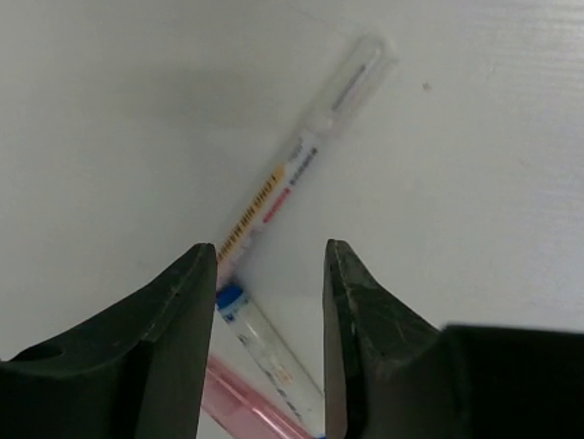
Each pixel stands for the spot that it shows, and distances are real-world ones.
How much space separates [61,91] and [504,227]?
19.8 cm

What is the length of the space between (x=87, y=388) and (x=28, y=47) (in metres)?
0.22

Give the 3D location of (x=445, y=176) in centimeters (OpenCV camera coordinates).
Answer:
(5.8, -1.6, 20.1)

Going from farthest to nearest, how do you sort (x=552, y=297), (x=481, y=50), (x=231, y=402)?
(x=231, y=402) > (x=552, y=297) > (x=481, y=50)

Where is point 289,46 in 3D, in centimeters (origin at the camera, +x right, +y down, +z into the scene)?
(-0.1, -6.7, 19.9)

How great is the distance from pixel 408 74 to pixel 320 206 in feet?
0.21

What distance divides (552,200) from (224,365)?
16.4 cm

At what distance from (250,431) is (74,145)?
0.16 m

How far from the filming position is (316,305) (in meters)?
0.24

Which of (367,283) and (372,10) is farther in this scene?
(372,10)

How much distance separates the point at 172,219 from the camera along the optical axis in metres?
0.24

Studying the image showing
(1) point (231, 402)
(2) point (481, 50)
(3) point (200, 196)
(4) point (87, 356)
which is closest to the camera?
(4) point (87, 356)

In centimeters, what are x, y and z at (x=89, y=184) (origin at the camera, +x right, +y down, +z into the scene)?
(-9.6, -1.7, 24.5)

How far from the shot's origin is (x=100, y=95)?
22.8 centimetres

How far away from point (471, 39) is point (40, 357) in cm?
16.8

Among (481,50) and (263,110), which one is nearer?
(481,50)

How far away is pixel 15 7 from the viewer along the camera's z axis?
0.22 meters

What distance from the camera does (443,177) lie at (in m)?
0.20

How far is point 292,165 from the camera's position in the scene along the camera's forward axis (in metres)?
0.21

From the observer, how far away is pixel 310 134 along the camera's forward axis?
203 mm

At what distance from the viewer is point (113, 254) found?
0.839ft

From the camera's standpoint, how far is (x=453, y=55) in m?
0.18

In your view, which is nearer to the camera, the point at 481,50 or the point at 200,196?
the point at 481,50
